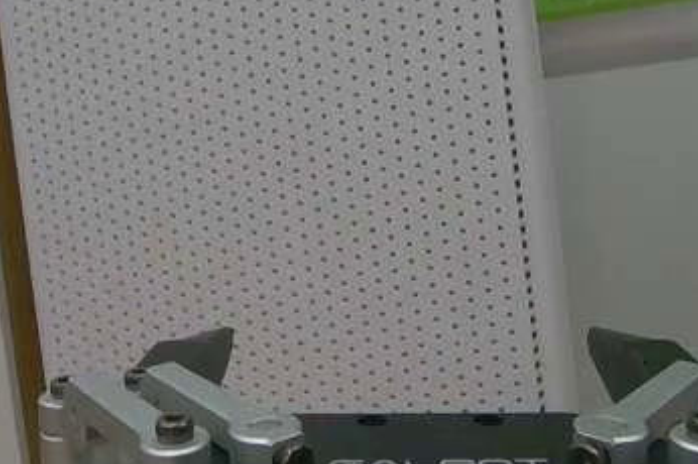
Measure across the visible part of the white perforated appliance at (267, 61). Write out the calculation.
Real span ~ 54.6 cm
Edges: (9, 92), (536, 29)
Apparent span = sqrt((536 - 9)**2 + (92 - 29)**2) = 531 px
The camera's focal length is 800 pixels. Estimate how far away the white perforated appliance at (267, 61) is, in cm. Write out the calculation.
Distance from the camera = focal length * real span / apparent span = 800 * 54.6 / 531 = 82.3 cm
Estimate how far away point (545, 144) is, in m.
0.737
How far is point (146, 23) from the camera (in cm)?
79.1
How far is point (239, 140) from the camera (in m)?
0.774
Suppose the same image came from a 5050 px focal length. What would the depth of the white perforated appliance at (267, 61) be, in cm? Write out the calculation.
Distance from the camera = focal length * real span / apparent span = 5050 * 54.6 / 531 = 519.3 cm
